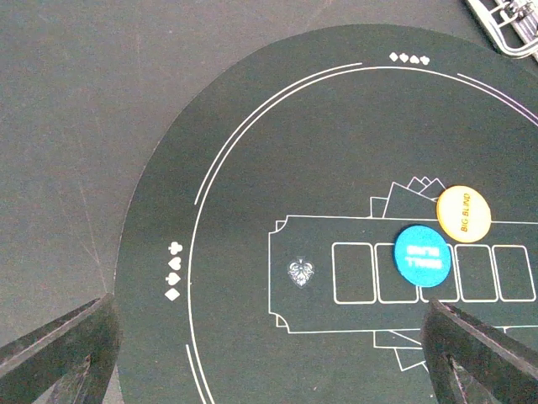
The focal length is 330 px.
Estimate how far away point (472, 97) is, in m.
0.316
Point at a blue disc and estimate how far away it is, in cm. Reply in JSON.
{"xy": [423, 258], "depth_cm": 26.1}
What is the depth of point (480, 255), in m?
0.274
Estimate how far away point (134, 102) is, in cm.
26.5
